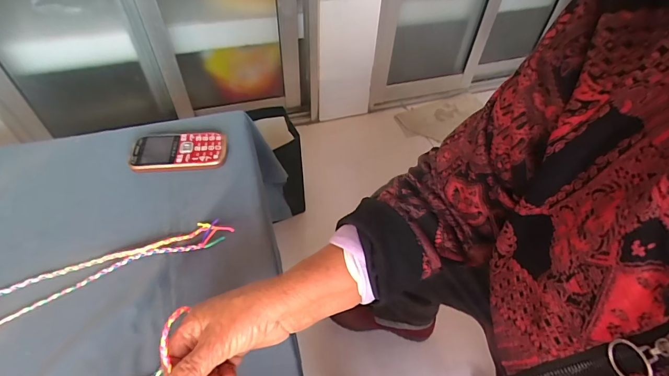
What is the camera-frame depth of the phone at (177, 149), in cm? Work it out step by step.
Edge pixels: (130, 154), (227, 148)
Actual size across the line of sight ≈ 13.8 cm
Apparent size = sqrt((227 - 130)^2 + (154 - 148)^2) = 97 px
Focal length ≈ 370 px
Distance = focal length * actual size / apparent size = 370 * 13.8 / 97 = 52.6 cm
